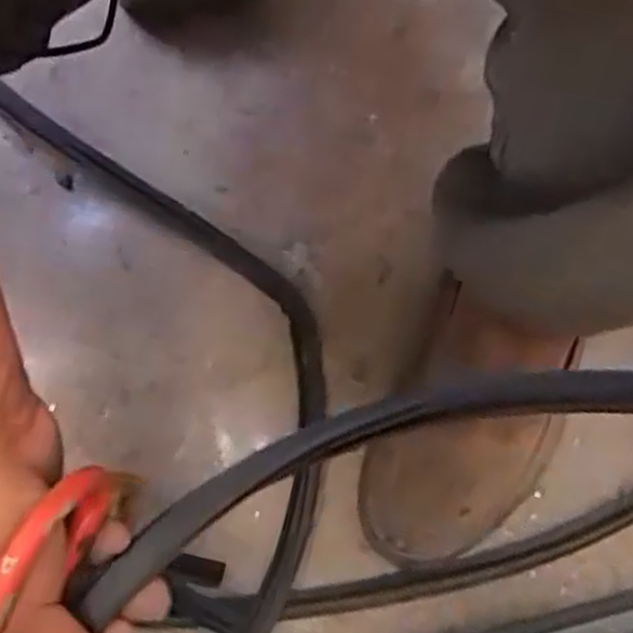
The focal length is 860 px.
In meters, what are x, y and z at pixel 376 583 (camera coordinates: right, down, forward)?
(0.037, 0.168, 0.541)

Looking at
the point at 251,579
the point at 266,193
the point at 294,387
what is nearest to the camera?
the point at 251,579

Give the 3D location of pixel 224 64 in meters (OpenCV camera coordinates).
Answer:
(-0.075, -0.201, 0.688)

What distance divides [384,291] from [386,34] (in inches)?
8.68

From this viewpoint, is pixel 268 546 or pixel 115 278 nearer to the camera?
pixel 268 546

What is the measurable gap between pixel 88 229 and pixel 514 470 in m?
0.345

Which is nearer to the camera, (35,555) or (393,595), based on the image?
(35,555)

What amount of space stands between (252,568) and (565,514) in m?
0.205

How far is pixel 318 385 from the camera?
57.7 cm

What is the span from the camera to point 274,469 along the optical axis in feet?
1.141

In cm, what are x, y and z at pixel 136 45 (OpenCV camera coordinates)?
(-14.4, -21.4, 67.8)

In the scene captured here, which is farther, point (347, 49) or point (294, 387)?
point (347, 49)

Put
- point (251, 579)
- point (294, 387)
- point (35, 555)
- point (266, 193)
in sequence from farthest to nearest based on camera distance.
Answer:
point (266, 193) → point (294, 387) → point (251, 579) → point (35, 555)

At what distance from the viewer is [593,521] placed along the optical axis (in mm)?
562

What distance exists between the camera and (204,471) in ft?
1.849

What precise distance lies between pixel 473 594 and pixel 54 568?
1.097 feet

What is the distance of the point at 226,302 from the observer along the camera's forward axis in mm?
614

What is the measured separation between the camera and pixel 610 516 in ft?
1.841

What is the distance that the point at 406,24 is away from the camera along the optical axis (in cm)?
69.8

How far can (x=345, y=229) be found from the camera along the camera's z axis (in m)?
0.643

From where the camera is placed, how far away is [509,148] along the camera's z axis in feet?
1.240

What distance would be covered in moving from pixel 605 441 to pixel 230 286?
0.896 feet

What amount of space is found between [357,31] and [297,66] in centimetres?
5.5
